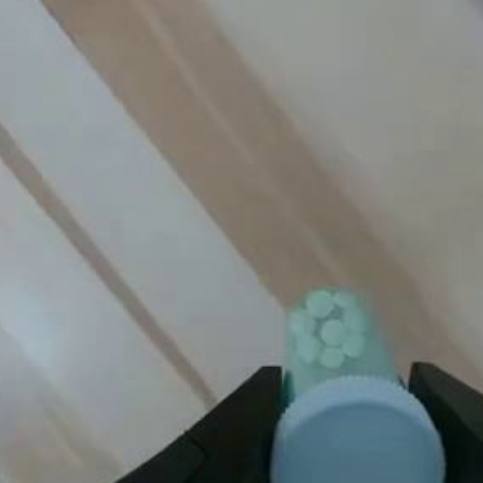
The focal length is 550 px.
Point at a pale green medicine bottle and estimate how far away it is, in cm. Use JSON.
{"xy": [331, 335], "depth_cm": 9.9}
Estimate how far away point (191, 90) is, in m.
0.149
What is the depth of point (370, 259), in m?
0.155
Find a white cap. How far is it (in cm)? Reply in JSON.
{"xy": [357, 470], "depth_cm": 7.7}
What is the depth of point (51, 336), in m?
0.188
